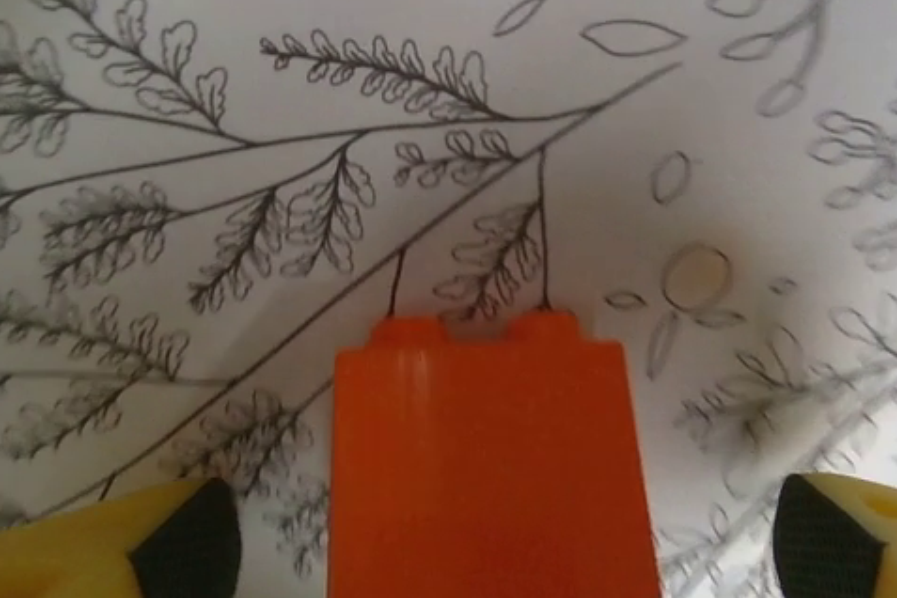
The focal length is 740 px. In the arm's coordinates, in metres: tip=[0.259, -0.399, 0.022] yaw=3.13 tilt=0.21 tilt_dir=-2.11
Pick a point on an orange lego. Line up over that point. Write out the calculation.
Orange lego: at (489, 486)
Going straight down, the gripper lands at: (505, 509)
Error right in the picture: about -0.003 m
Error up in the picture: about 0.015 m
Picture right, in the arm's axes = (cos(yaw), sin(yaw)) = (cos(3.13), sin(3.13)) = (-1.000, 0.012)
Picture up, in the arm's axes = (-sin(yaw), cos(yaw)) = (-0.012, -1.000)
Move = error right * picture right + error up * picture up = -0.003 * (-1.000, 0.012) + 0.015 * (-0.012, -1.000) = (0.003, -0.015) m
Target = tip + move = (0.259, -0.399) + (0.003, -0.015) = (0.262, -0.414) m
Length of the move = sqrt(0.003^2 + (-0.015)^2) = 0.015 m
Lined up before the move (within 0.02 m)? 0.015 < 0.02, so yes
